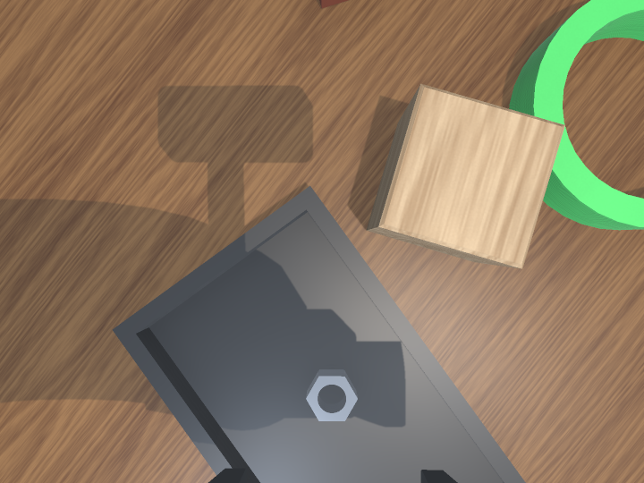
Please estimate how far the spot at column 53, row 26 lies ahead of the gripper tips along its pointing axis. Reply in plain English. The remaining forward travel before the fingers are even with the spot at column 53, row 26 is 1.8 inches.
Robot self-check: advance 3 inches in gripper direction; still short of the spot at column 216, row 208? no
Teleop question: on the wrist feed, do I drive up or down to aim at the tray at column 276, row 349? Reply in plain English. To line up on the tray, the camera view shows the gripper should go up.
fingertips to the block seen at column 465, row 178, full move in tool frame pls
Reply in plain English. In the tool frame, the block seen at column 465, row 178 is offset from the fingertips by 1.7 inches right, 4.2 inches up and 0.2 inches back.
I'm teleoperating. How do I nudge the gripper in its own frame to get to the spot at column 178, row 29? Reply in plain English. Relative to the gripper's fingertips, the spot at column 178, row 29 is positioned 2.8 inches left, 7.2 inches up and 1.8 inches forward.
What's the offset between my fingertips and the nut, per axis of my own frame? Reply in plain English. In gripper coordinates, the offset from the fingertips to the nut is 0.0 inches right, 0.5 inches up and 1.4 inches forward.
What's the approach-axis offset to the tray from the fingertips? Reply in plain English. The approach-axis offset between the TCP and the tray is 1.6 inches.
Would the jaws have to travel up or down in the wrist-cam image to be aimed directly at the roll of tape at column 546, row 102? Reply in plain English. For pointing at the roll of tape, the required shift in the wrist image is up.
